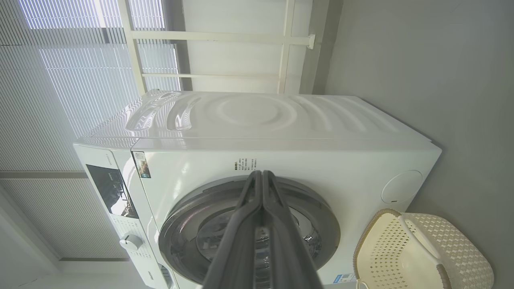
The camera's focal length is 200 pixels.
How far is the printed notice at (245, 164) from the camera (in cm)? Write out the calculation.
True size ≈ 4.9 cm
Endpoints: (234, 164), (257, 164)
Apparent size = 257 − 234 = 23 px
Depth = focal length × true size / apparent size = 200 × 4.9 / 23 = 42.6 cm
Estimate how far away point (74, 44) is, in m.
1.17
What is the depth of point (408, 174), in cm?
45.8
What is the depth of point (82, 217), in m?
1.85
